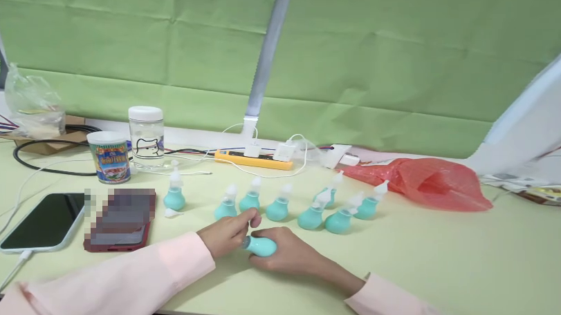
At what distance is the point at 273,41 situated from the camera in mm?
656

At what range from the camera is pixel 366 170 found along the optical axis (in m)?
0.694

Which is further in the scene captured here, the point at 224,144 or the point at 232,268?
the point at 224,144

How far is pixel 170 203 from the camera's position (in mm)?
332

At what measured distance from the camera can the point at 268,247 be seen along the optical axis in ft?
0.863

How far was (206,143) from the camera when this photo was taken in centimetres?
66.3

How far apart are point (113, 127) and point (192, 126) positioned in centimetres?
23.9

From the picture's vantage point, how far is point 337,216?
0.406 metres

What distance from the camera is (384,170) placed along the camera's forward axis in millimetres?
666

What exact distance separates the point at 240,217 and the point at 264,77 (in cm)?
59.8

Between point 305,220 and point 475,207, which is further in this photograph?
point 475,207

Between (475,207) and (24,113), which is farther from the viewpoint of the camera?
(475,207)

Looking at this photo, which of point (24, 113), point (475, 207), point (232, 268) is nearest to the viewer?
point (232, 268)

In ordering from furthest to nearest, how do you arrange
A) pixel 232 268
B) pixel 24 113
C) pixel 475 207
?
pixel 475 207
pixel 24 113
pixel 232 268

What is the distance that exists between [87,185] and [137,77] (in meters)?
0.428

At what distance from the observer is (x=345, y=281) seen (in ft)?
0.808

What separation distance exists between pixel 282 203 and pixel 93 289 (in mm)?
295

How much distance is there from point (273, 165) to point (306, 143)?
130mm

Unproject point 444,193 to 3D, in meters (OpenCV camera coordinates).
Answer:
(0.398, 0.130, 0.696)

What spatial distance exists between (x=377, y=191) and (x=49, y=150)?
747mm

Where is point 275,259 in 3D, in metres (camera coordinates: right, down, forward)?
(-0.004, 0.156, 0.247)

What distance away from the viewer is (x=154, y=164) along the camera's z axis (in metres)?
0.462

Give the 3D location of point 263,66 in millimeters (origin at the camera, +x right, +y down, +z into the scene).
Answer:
(-57, -337, 680)
